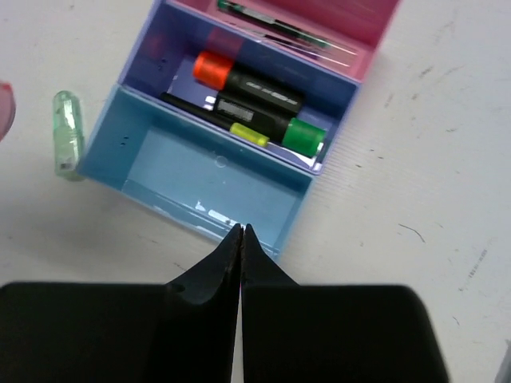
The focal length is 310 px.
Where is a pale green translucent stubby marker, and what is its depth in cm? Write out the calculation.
Location: (68, 132)
Endpoints: (67, 91), (69, 179)
Size in the image = √((69 - 67)² + (179 - 91)²) = 88 px
Real size ≈ 8.7 cm
Depth = focal length · real size / size in the image = 310 · 8.7 / 88 = 30.6 cm
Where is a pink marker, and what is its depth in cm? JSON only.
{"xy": [8, 107], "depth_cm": 31.1}
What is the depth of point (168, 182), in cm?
30.1
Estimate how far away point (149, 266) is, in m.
0.305
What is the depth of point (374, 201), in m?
0.294
